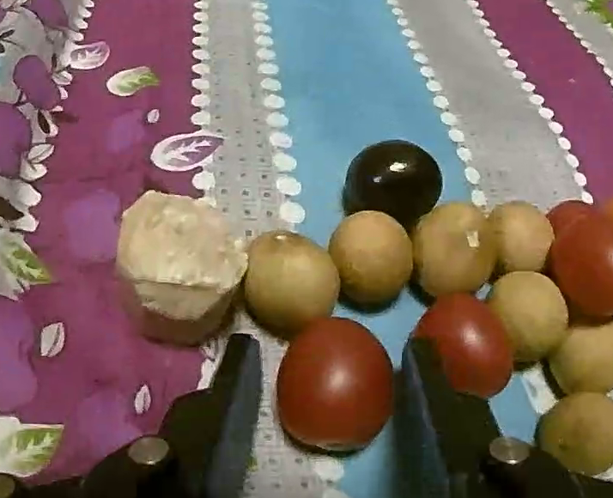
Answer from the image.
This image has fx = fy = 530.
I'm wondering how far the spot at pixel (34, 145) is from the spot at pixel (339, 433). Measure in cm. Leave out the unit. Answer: 11.3
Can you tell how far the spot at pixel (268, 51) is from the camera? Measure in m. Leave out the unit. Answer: 0.189
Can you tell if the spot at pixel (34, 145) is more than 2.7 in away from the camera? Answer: Yes
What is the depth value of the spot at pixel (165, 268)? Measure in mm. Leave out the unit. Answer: 109
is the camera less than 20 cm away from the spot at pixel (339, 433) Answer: Yes
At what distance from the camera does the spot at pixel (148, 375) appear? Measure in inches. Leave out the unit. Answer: 4.5
